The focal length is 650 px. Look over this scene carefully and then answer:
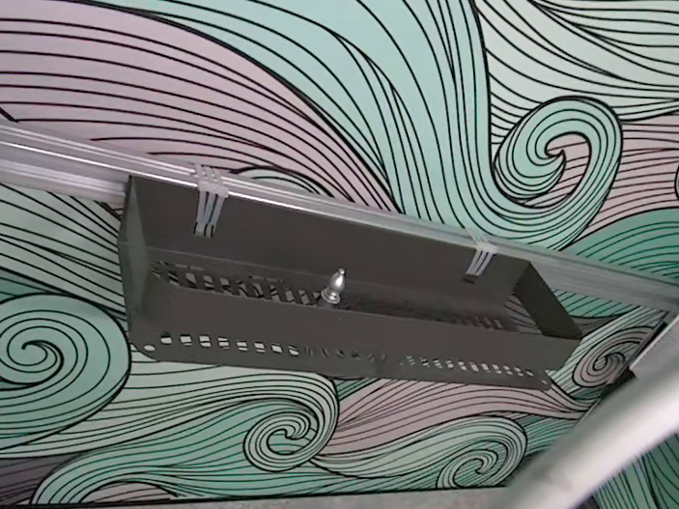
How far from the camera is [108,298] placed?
613 mm

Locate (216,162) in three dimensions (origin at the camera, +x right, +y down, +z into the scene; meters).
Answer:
(-0.100, -0.065, 0.570)

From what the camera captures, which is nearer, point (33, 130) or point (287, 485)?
point (33, 130)

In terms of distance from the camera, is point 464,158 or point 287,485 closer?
point 464,158

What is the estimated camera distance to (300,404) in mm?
771

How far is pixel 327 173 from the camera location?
0.61 m

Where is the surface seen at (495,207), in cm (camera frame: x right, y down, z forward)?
(16.1, -4.0, 68.3)

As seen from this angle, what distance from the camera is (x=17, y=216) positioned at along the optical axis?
1.796 feet

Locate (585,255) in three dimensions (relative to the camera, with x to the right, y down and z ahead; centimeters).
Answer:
(28.9, 0.6, 76.0)

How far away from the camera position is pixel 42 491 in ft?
2.30

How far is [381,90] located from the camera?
580mm

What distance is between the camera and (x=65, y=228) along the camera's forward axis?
0.56m

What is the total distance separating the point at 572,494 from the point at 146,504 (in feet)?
2.45

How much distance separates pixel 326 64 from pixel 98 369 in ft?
1.15

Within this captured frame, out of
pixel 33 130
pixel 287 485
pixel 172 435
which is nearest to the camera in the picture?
pixel 33 130

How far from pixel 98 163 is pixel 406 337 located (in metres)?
0.26

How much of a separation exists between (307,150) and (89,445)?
386 millimetres

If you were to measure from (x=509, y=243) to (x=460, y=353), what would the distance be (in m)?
0.18

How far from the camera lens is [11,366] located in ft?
2.03

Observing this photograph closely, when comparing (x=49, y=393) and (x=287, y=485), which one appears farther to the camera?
(x=287, y=485)

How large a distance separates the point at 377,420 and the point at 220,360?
399 millimetres

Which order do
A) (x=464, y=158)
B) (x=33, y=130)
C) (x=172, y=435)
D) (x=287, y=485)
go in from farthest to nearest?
(x=287, y=485) > (x=172, y=435) > (x=464, y=158) > (x=33, y=130)

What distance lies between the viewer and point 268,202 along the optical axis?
0.56 meters
